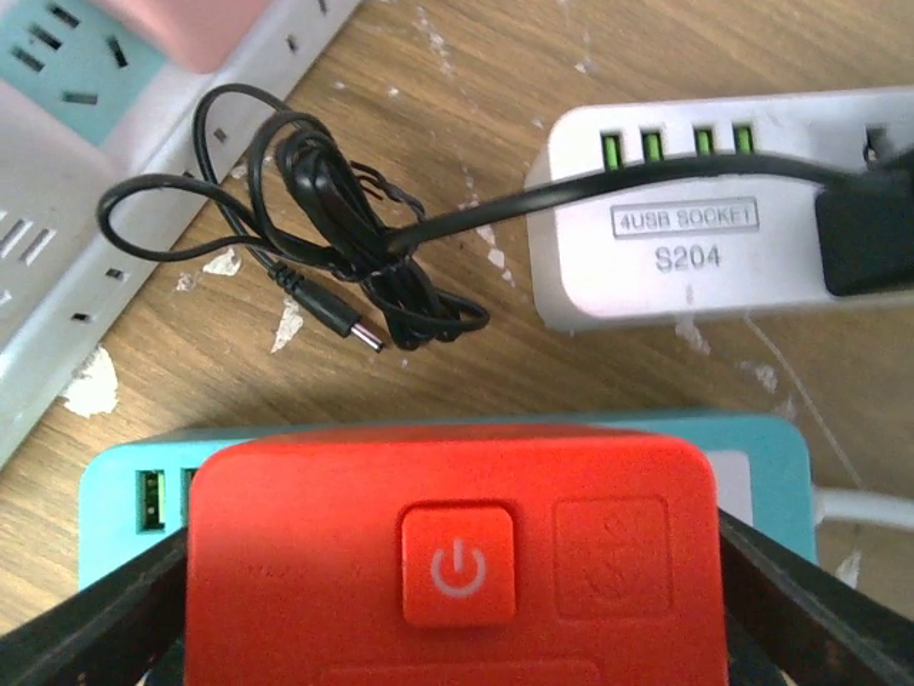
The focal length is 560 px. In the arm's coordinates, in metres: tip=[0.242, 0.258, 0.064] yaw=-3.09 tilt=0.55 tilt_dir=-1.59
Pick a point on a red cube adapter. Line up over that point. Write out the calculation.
Red cube adapter: at (461, 556)
Spot straight below the gripper: (462, 537)
Gap right in the picture ≈ -0.001 m
Gap up in the picture ≈ 0.007 m (measured in the arm's xy plane; from this camera angle, the point appears below the landing spot)
Picture right, in the arm's axes = (cos(yaw), sin(yaw)) = (cos(-3.09), sin(-3.09)) = (-0.999, -0.052)
Picture up, in the arm's axes = (-sin(yaw), cos(yaw)) = (0.052, -0.999)
Move = gap right × picture right + gap up × picture up = -0.001 × (-0.999, -0.052) + 0.007 × (0.052, -0.999) = (0.001, -0.007) m
Target = tip + move = (0.242, 0.258) + (0.001, -0.007) = (0.243, 0.251) m
Length of the move = √(0.001² + (-0.007)²) = 0.007 m
Lined up already (within 0.02 m)? 0.007 < 0.02, so yes
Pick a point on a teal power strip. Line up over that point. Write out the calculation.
Teal power strip: at (134, 486)
Spot straight below the gripper: (462, 537)
Gap right in the picture ≈ -0.068 m
Gap up in the picture ≈ 0.007 m
Picture right, in the arm's axes = (cos(yaw), sin(yaw)) = (cos(-3.09), sin(-3.09)) = (-0.999, -0.052)
Picture up, in the arm's axes = (-sin(yaw), cos(yaw)) = (0.052, -0.999)
Move = gap right × picture right + gap up × picture up = -0.068 × (-0.999, -0.052) + 0.007 × (0.052, -0.999) = (0.068, -0.003) m
Target = tip + move = (0.242, 0.258) + (0.068, -0.003) = (0.310, 0.255) m
Length of the move = √(0.068² + (-0.003)²) = 0.068 m
Lined up already (within 0.02 m)? 0.068 ≥ 0.02, so no
